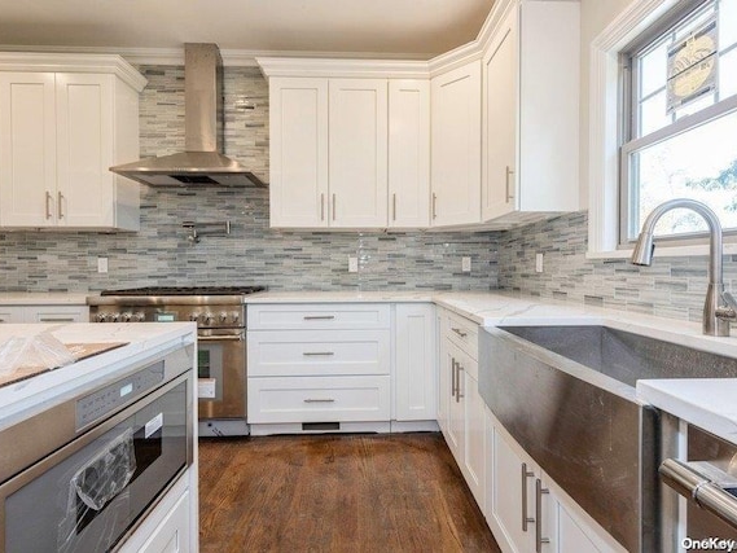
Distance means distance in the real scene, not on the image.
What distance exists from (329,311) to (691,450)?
2.18 m

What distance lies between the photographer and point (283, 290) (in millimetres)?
3255

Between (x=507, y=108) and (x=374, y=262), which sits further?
(x=374, y=262)

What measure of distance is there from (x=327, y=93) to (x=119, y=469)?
258 cm

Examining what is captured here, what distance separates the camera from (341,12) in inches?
107

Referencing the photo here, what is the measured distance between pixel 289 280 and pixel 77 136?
1713mm

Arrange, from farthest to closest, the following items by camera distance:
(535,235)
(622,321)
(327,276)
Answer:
(327,276)
(535,235)
(622,321)

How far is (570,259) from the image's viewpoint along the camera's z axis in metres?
2.24

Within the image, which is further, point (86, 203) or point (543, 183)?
point (86, 203)

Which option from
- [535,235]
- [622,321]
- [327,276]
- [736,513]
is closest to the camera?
[736,513]

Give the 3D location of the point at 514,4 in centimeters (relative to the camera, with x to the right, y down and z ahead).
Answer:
(70, -131, 208)

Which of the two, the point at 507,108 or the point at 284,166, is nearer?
the point at 507,108

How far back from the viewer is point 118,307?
2.61 m

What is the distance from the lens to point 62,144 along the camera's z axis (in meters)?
2.86

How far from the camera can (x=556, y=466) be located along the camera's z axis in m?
0.99

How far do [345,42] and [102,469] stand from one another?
306 cm

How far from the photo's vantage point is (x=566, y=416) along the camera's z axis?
0.94 meters

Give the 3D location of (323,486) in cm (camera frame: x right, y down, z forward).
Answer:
(-22, 102, 209)

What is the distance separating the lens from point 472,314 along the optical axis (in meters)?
1.78

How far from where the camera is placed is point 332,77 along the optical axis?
9.51ft

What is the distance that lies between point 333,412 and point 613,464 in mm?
2101

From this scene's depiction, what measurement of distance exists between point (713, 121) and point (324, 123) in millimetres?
2125

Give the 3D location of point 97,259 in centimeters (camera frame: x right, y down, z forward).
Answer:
(-203, -13, 320)
